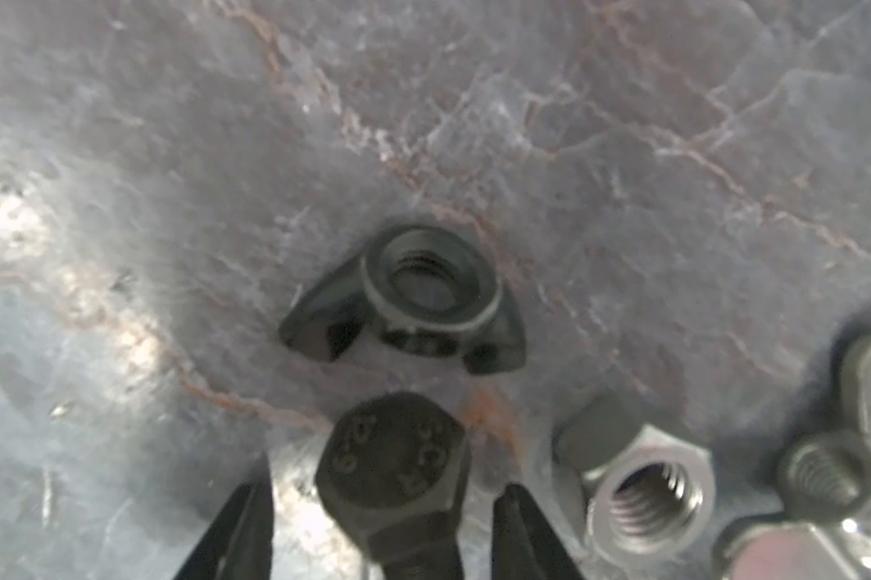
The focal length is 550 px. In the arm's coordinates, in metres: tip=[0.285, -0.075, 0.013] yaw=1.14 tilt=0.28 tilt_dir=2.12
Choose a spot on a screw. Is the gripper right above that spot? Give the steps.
Screw: pixel (397, 509)
Where the gripper would land: (373, 519)
Error right in the picture ≈ 0.001 m
Error up in the picture ≈ 0.014 m
Picture right, in the arm's axes = (cos(yaw), sin(yaw)) = (cos(1.14), sin(1.14)) = (0.418, 0.909)
Picture up, in the arm's axes = (-sin(yaw), cos(yaw)) = (-0.909, 0.418)
Move = error right × picture right + error up × picture up = 0.001 × (0.418, 0.909) + 0.014 × (-0.909, 0.418) = (-0.012, 0.007) m
Target = tip + move = (0.285, -0.075) + (-0.012, 0.007) = (0.273, -0.068) m
Distance to move = √((-0.012)² + 0.007²) = 0.014 m
Lined up (within 0.02 m)? 0.014 < 0.02, so yes
